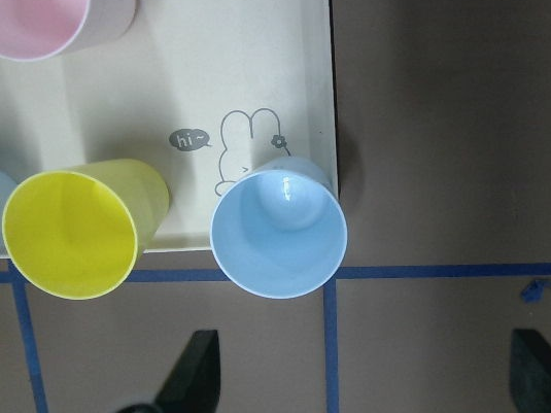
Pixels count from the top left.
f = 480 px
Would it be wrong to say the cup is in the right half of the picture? yes
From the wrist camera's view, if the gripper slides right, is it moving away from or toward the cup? away from
